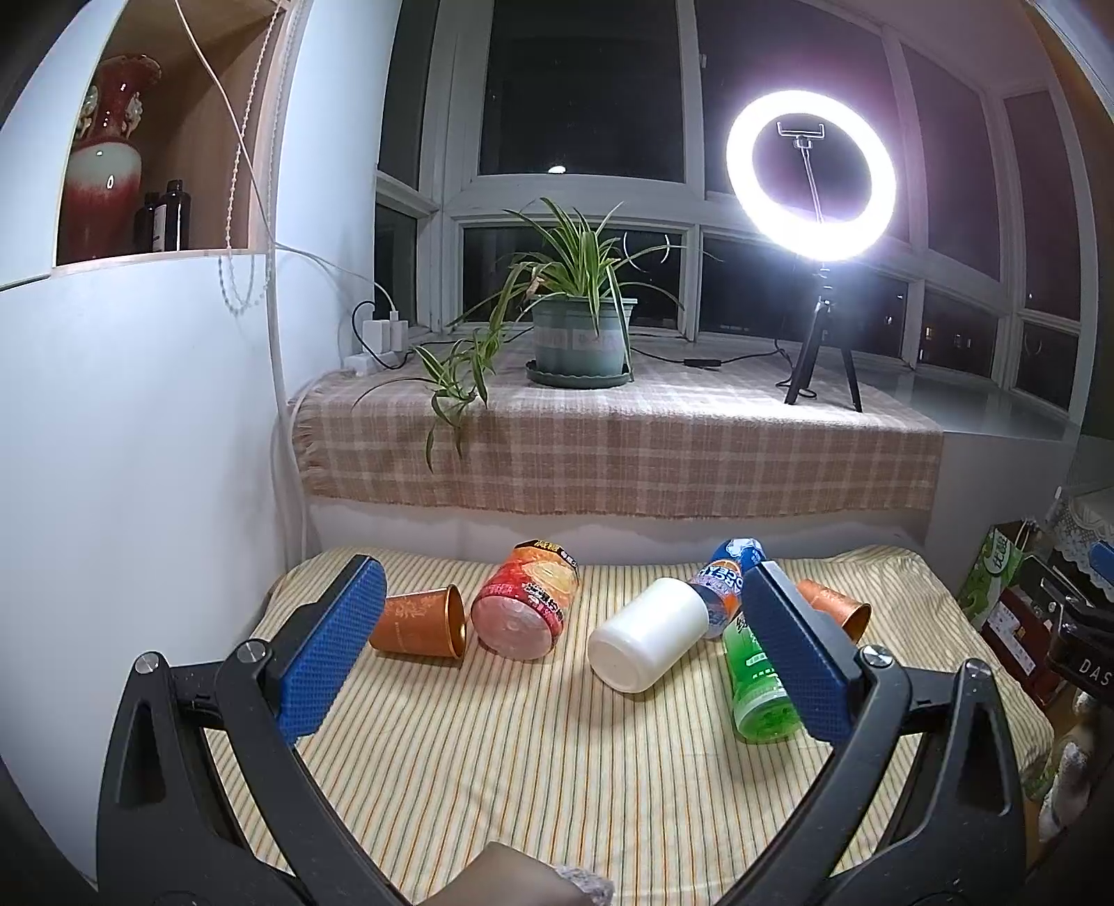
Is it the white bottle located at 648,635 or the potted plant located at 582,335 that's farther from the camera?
I'd go with the potted plant.

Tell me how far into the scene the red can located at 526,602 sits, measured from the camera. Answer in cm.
Roughly 34 centimeters from the viewpoint.

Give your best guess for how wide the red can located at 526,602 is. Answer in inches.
I'd say 3 inches.

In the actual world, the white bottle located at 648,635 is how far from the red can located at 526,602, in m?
~0.10 meters

